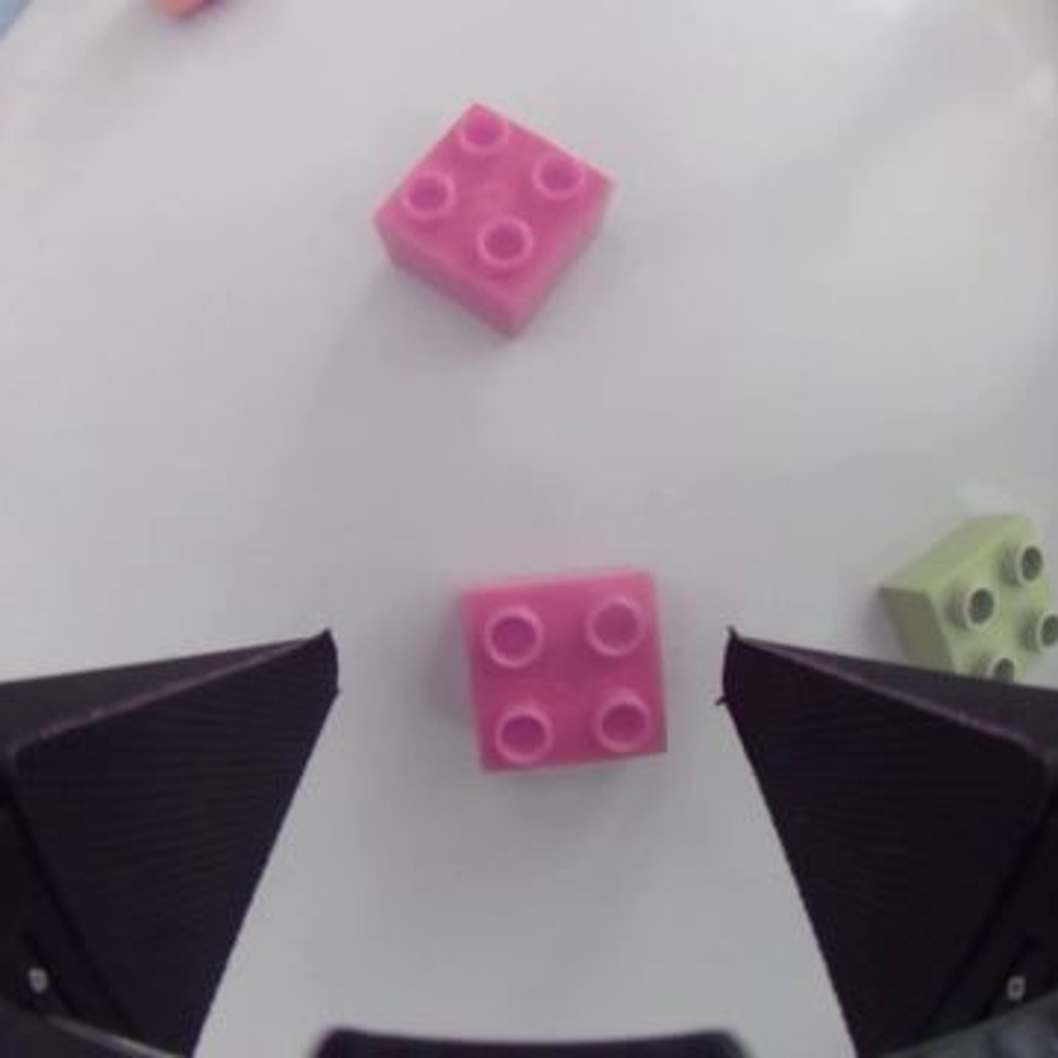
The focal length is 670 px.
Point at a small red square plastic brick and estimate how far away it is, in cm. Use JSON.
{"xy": [565, 630], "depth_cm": 10.4}
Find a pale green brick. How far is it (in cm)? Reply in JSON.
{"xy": [977, 577], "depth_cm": 10.6}
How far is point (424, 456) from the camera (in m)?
0.125
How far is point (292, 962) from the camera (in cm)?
11.5
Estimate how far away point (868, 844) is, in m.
0.057
